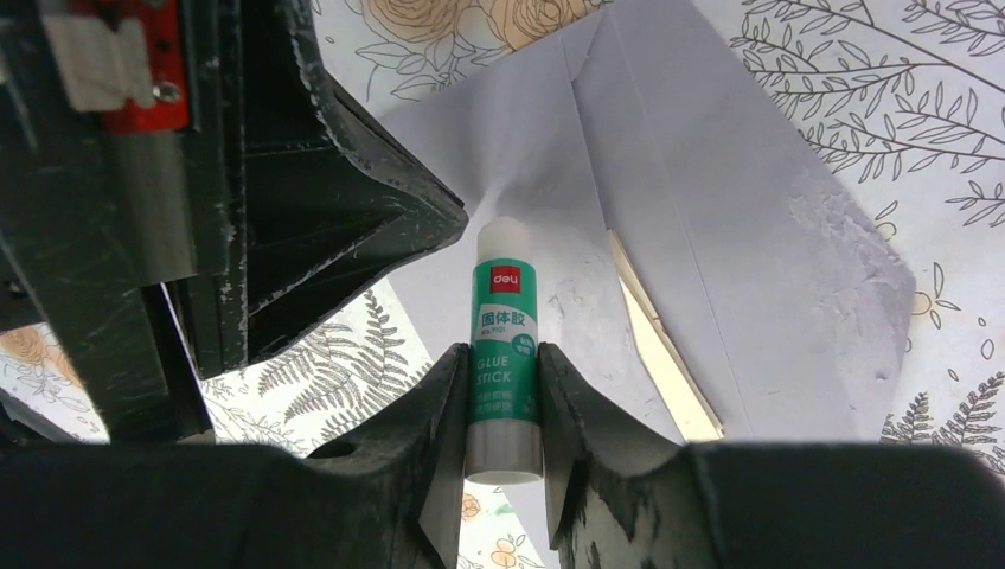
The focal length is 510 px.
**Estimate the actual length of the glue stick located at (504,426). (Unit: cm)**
Approximately 7.6 cm.

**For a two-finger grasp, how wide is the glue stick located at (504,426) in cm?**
Approximately 1.7 cm.

